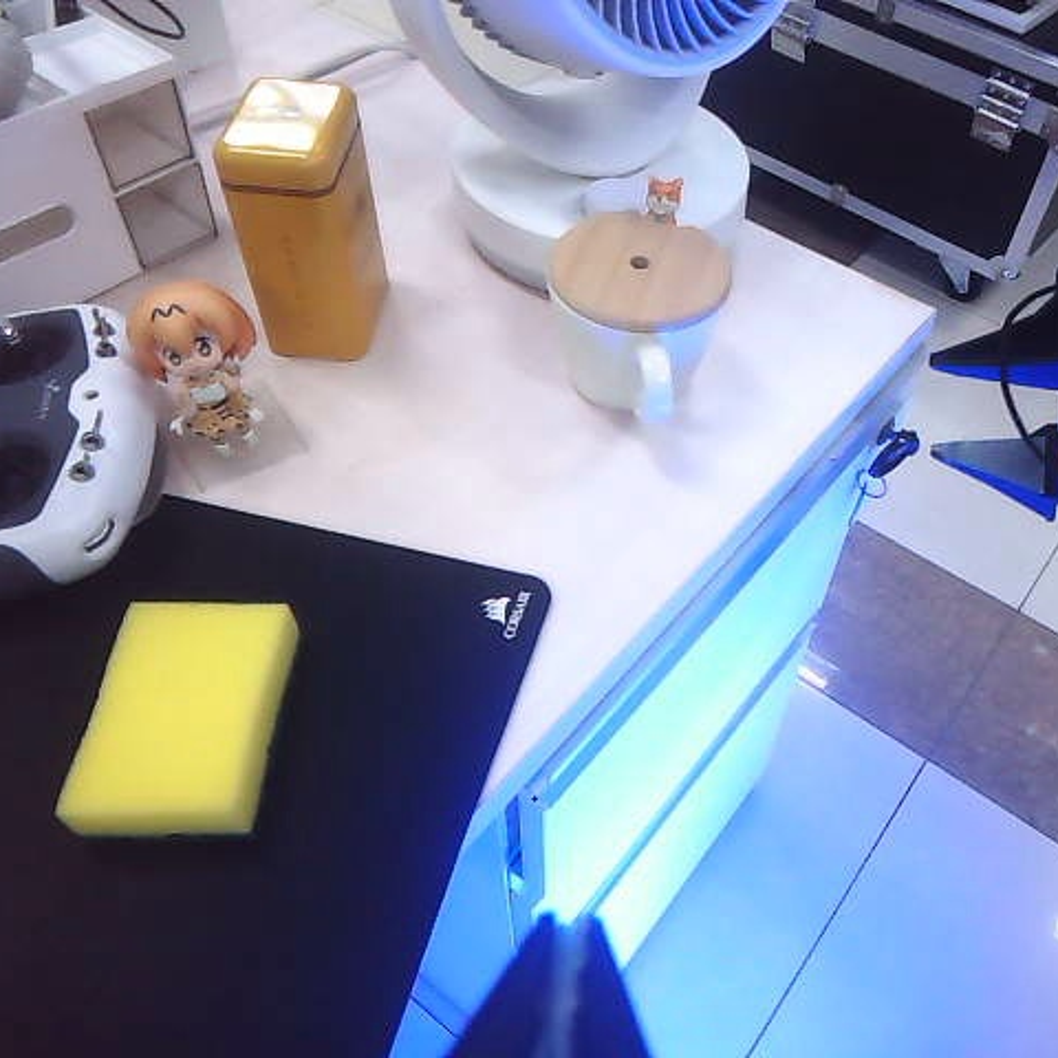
[request] What depth would a depth sensor at the camera report for the yellow block (mm)? Leave out the unit.
[reply] 415
[request] Width of the yellow block please. Answer in mm. Leave out the unit.
[reply] 73
[request] Report the longest visible dimension of the yellow block. Answer in mm. Leave out the unit.
[reply] 103
